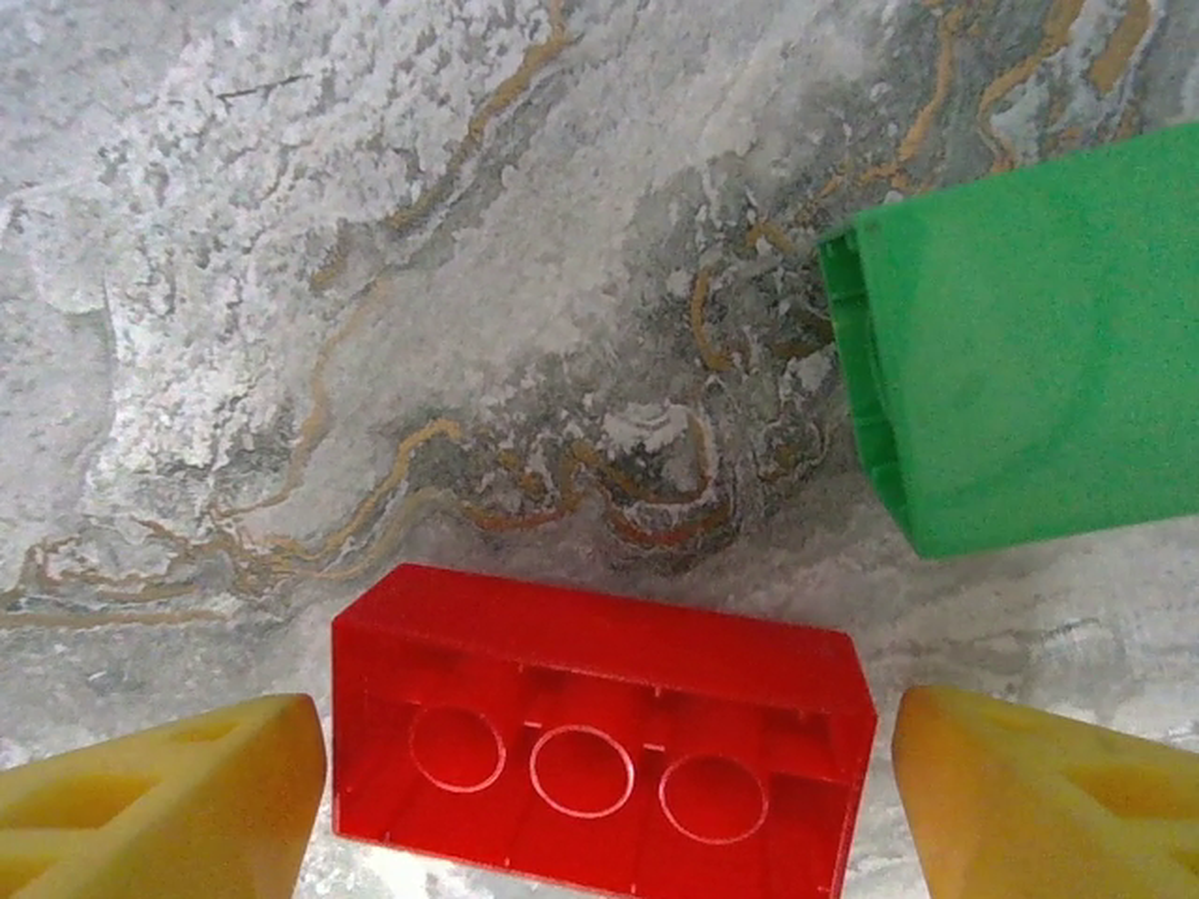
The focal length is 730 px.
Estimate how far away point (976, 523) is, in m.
0.064
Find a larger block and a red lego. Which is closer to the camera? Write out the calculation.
Larger block: pixel (1018, 309), depth ≈ 5.9 cm
Red lego: pixel (609, 744), depth ≈ 9.1 cm
Depths: 5.9 < 9.1
Closer to the camera: larger block
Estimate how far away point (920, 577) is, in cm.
9.8
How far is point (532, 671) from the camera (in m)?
0.093
